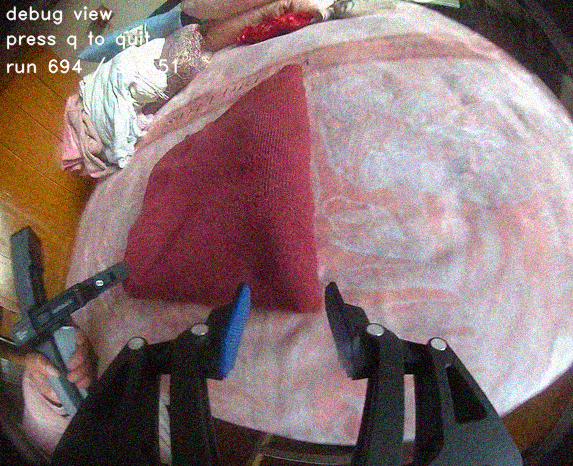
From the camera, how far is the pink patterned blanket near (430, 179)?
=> 7.1 in
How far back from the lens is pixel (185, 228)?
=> 8.4 in
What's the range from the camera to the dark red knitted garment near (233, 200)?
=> 7.6 in
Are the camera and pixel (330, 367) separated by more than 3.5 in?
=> Yes
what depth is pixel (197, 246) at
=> 7.8 in
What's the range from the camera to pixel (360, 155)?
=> 8.6 in
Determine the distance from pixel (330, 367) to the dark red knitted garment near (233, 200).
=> 6.7 in
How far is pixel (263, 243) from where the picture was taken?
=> 6.8 in
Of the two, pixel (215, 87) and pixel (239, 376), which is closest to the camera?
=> Pixel (239, 376)
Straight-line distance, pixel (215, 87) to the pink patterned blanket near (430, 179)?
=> 22.0 in
